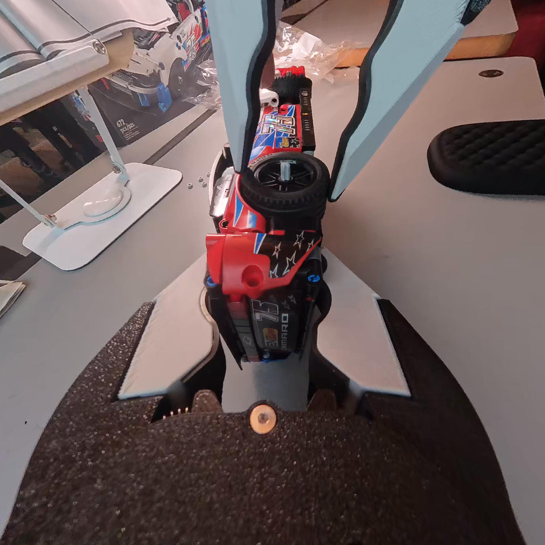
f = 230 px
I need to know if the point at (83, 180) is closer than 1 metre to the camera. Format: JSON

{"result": true}

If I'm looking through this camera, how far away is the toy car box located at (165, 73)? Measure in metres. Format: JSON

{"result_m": 0.498}

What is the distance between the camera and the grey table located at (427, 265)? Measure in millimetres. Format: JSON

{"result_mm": 216}

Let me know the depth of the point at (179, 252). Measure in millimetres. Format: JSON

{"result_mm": 283}

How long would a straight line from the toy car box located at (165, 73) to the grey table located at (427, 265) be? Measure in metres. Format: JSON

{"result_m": 0.636}

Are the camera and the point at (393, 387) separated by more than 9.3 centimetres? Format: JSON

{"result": false}

